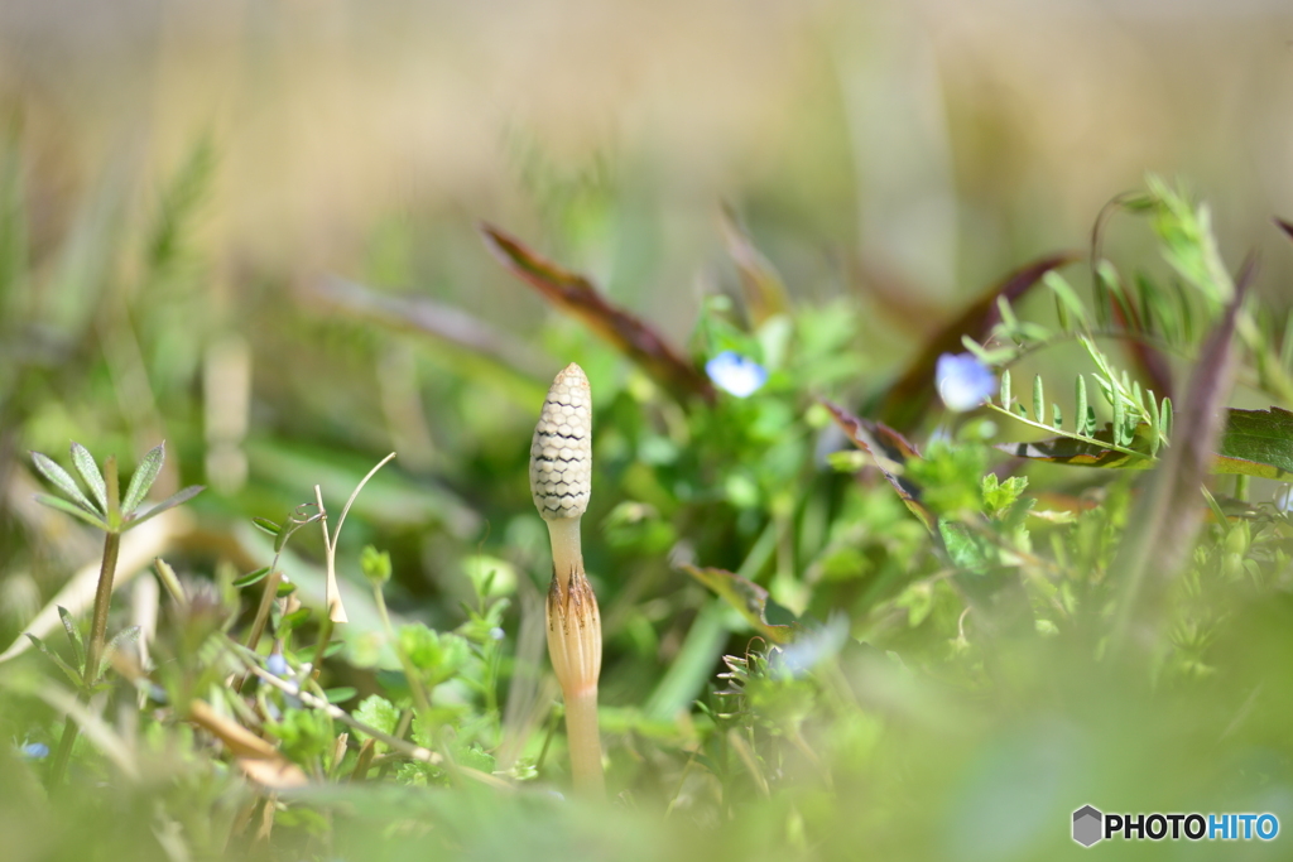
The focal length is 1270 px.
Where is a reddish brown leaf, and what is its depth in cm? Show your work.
Location: (1177, 487)
Edges: (1123, 646), (1250, 259)
Size in the image = √((1250 - 1123)² + (646 - 259)²) = 407 px
Real size ≈ 4.5 cm
Distance from the camera = focal length · real size / size in the image = 1270 · 4.5 / 407 = 14.0 cm
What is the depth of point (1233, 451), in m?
0.166
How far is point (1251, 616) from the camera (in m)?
0.142
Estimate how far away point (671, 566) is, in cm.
21.8
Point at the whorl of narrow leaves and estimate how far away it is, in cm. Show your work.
Location: (107, 490)
Edges: (37, 470), (195, 496)
Size in the image = √((195 - 37)² + (496 - 470)²) = 160 px
Real size ≈ 1.9 cm
Distance from the camera = focal length · real size / size in the image = 1270 · 1.9 / 160 = 15.1 cm
